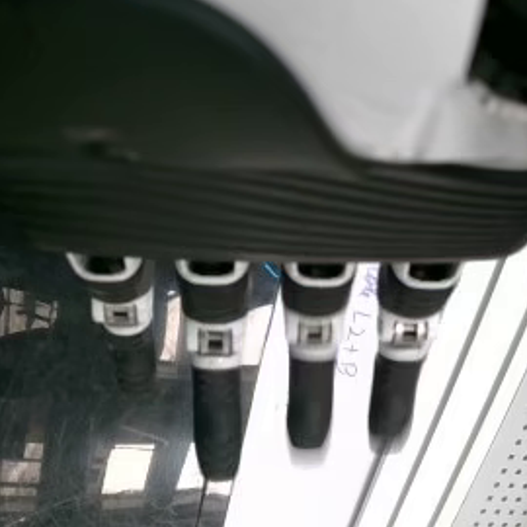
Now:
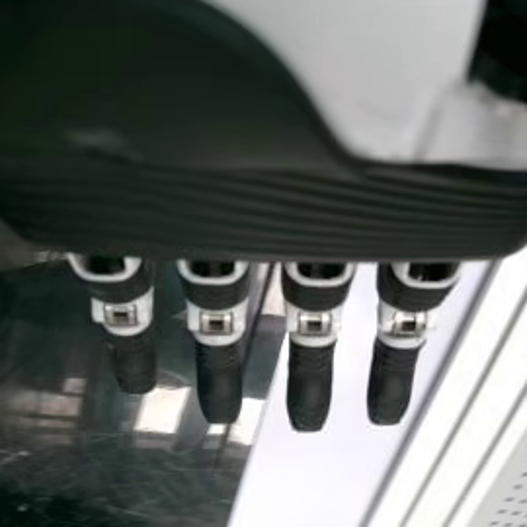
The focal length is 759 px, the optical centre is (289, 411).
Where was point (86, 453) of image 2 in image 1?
[80, 515]
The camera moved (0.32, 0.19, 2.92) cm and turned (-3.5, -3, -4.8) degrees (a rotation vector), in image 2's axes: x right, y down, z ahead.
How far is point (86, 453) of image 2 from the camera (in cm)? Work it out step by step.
In image 1: (80, 515)
Lens distortion: too large to triangulate
Estimated depth ≈ 26.5 cm
